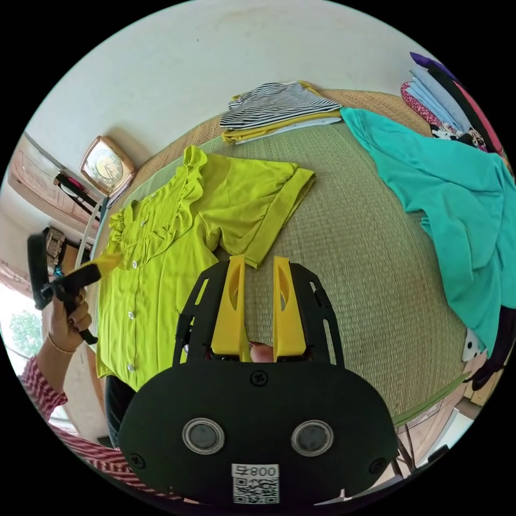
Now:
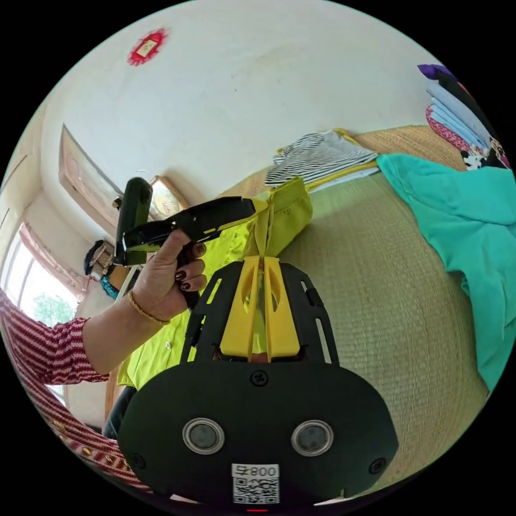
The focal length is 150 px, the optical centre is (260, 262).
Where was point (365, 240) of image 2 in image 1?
[325, 178]
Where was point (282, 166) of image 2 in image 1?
[239, 110]
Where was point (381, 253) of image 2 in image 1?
[341, 191]
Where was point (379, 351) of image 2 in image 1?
[347, 279]
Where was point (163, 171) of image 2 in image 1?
[105, 130]
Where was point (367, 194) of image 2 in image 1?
[328, 140]
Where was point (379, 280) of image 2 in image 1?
[341, 213]
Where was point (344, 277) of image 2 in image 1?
[305, 211]
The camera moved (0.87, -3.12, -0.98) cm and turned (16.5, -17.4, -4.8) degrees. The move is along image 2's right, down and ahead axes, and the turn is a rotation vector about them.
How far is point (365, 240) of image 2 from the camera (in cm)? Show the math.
Match in image 1: (325, 178)
Lens distortion: too large to triangulate
Estimated depth ≈ 21.4 cm
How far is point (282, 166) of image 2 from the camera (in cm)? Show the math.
Match in image 1: (239, 110)
Lens distortion: too large to triangulate
Estimated depth ≈ 39.6 cm
